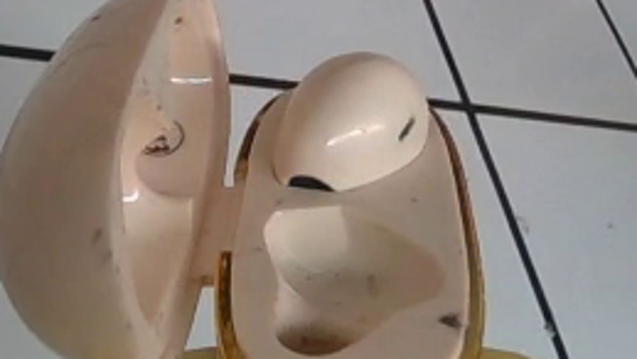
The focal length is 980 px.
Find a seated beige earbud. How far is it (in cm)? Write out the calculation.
Location: (357, 116)
Edge pixels: (283, 113), (427, 133)
Size in the image = √((427 - 283)² + (133 - 113)²) = 145 px
Real size ≈ 1.4 cm
Distance from the camera = focal length × real size / size in the image = 980 × 1.4 / 145 = 9.5 cm
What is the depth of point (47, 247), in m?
0.07
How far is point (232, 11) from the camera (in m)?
0.30
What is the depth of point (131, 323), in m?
0.07
